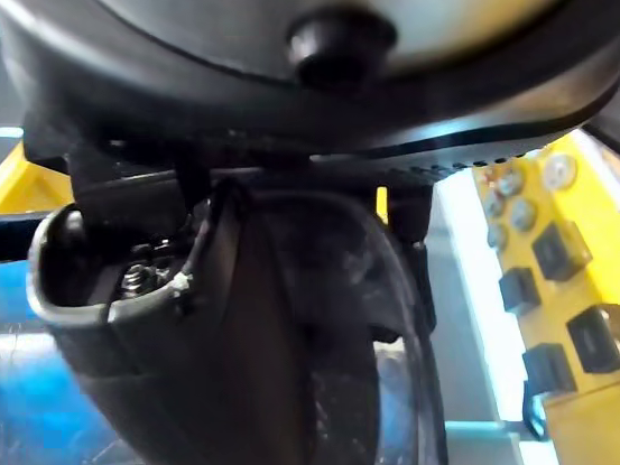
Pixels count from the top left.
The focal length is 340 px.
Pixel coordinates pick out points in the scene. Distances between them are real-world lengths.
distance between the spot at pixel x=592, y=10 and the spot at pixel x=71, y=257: 9.7 centimetres
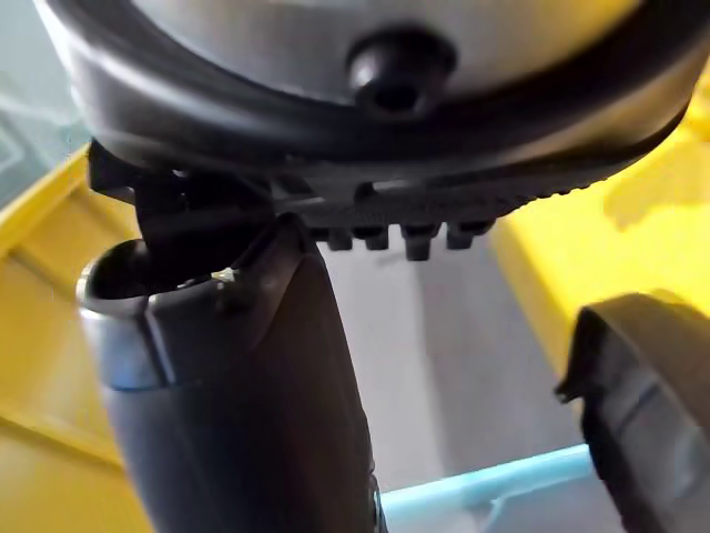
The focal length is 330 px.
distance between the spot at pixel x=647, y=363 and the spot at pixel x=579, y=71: 7.9 centimetres
